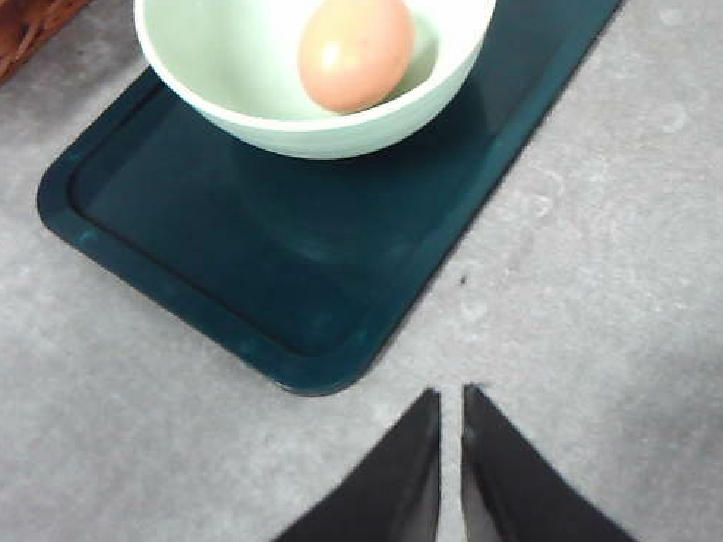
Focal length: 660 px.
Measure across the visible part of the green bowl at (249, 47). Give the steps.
Actual span: about 12.6 cm
Opposite edges: (136, 30), (488, 30)
Span in the image = 488 - 136 = 352 px
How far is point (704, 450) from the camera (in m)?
0.235
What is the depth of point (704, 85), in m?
0.296
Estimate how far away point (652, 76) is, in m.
0.299
